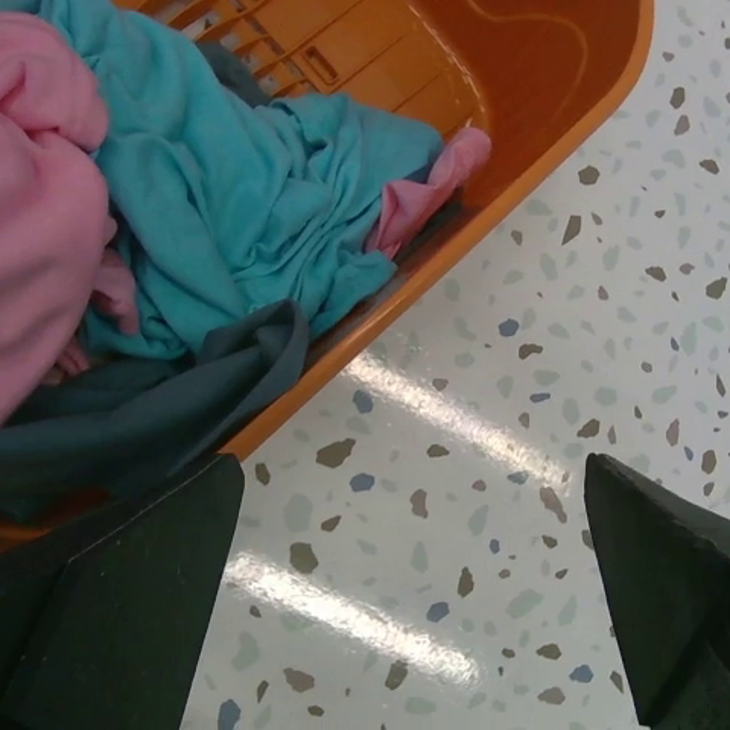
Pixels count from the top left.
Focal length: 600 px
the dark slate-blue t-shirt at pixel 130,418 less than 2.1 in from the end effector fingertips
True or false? false
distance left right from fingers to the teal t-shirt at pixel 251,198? 7.3 cm left
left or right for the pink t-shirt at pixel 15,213 left
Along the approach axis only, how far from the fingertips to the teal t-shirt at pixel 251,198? 14.5 cm
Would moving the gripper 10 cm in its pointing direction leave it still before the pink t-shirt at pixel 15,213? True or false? false
